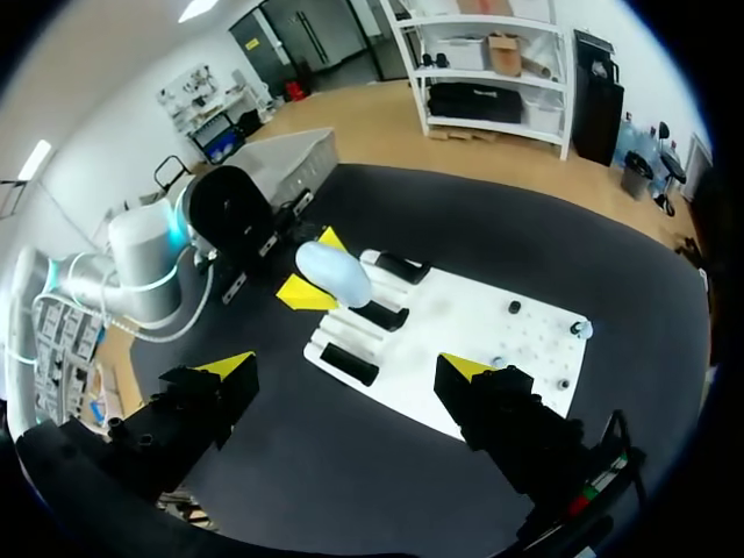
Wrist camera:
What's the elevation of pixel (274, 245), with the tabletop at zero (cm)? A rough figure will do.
Its height is 11 centimeters.

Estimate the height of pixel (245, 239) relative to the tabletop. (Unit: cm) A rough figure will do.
It's 13 centimeters up.

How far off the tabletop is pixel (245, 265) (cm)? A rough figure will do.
It's 12 centimeters up.

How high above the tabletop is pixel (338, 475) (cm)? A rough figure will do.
It's 0 centimeters up.

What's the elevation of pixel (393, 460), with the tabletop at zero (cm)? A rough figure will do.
It's 0 centimeters up.

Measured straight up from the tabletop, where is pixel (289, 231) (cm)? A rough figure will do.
Its height is 11 centimeters.

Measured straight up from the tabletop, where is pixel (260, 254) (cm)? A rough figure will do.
It's 12 centimeters up.

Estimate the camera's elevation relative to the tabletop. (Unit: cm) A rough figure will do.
The camera is at 25 centimeters.

